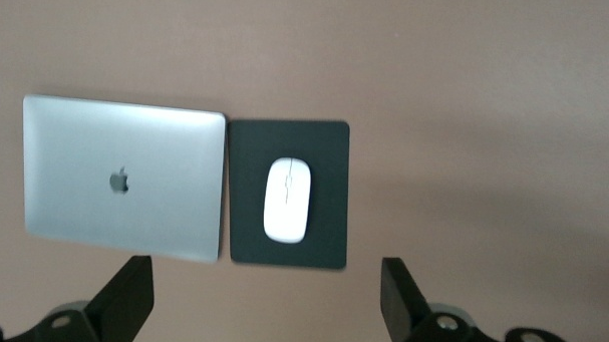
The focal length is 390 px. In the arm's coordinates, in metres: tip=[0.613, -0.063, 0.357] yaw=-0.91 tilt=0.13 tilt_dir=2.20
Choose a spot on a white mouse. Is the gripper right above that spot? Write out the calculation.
White mouse: pixel (289, 176)
Where the gripper would land: (318, 154)
Offset right in the image: about -0.037 m
Offset up in the image: about -0.027 m
Image right, in the arm's axes = (cos(yaw), sin(yaw)) = (cos(-0.91), sin(-0.91)) = (0.614, -0.790)
Image up, in the arm's axes = (-sin(yaw), cos(yaw)) = (0.790, 0.614)
Move = offset right * image right + offset up * image up = -0.037 * (0.614, -0.790) + (-0.027) * (0.790, 0.614) = (-0.044, 0.013) m
New position = tip + move = (0.613, -0.063) + (-0.044, 0.013) = (0.569, -0.050) m
Distance to move = sqrt((-0.044)^2 + 0.013^2) = 0.046 m
Lined up (within 0.02 m)? 0.046 >= 0.02, so no
